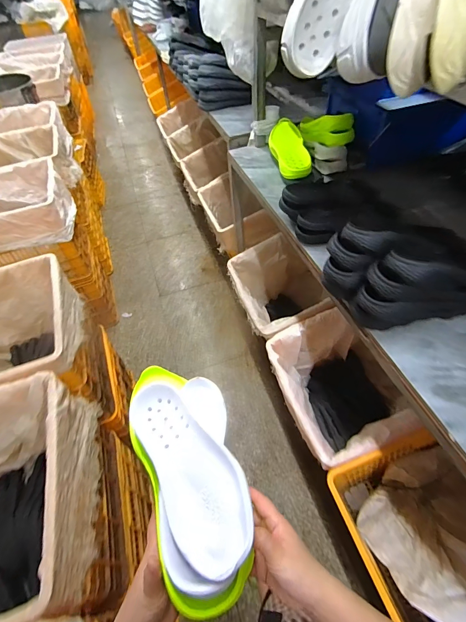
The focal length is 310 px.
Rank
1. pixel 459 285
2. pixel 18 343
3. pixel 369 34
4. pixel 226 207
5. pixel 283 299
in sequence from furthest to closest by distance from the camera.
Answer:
pixel 226 207 > pixel 283 299 > pixel 18 343 > pixel 459 285 > pixel 369 34

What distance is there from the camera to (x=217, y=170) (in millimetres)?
2435

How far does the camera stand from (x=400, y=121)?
889 mm

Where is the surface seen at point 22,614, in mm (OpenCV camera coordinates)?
(-339, 490, 491)

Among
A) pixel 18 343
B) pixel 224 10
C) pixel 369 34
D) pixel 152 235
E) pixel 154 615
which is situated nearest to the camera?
pixel 154 615

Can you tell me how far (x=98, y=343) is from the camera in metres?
1.307

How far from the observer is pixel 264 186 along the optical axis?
1.017 metres

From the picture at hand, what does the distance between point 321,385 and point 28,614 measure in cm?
113.7

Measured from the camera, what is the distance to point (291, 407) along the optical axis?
1.018m

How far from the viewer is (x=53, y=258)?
1.081m

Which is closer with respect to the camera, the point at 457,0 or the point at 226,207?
the point at 457,0

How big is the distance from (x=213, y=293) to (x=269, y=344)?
1028mm

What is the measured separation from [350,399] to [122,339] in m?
1.306

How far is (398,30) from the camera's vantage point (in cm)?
38.6

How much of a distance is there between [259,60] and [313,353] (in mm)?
1000

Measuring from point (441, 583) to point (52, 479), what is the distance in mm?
899

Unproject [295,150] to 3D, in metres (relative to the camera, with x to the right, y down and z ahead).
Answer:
(0.198, -0.506, 1.013)

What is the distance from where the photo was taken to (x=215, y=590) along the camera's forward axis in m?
0.272

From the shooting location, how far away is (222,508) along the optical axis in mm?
317

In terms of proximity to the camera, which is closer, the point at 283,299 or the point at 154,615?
the point at 154,615

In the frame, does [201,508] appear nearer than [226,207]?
Yes

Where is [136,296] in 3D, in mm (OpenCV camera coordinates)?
(-651, -93, 2118)

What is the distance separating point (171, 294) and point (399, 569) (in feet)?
5.725
